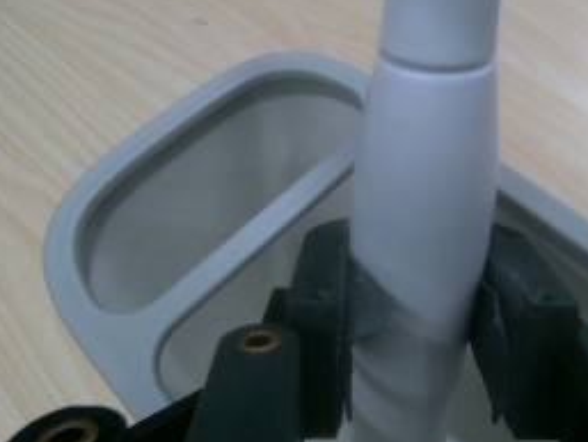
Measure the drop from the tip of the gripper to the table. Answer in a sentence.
The tips are 0.093 metres up.
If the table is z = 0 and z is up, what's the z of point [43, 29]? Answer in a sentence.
Its height is 0.000 metres.
